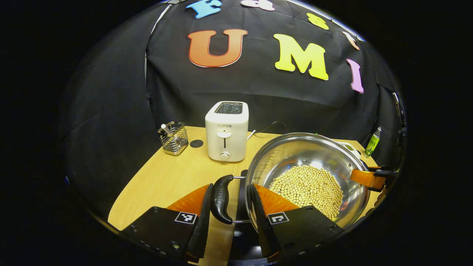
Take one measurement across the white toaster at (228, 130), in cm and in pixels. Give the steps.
Physical size ≈ 10.7 cm
Endpoints: (206, 129), (247, 132)
Size in the image = √((247 − 206)² + (132 − 129)²) = 41 px
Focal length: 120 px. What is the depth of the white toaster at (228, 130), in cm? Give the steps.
Distance = focal length × physical size ÷ size in the image = 120 × 10.7 ÷ 41 = 31.3 cm
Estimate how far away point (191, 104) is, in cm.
55.1
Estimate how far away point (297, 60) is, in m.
0.428
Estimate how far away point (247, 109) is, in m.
0.372
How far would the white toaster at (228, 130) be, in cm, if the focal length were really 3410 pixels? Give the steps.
Distance = focal length × physical size ÷ size in the image = 3410 × 10.7 ÷ 41 = 889.9 cm
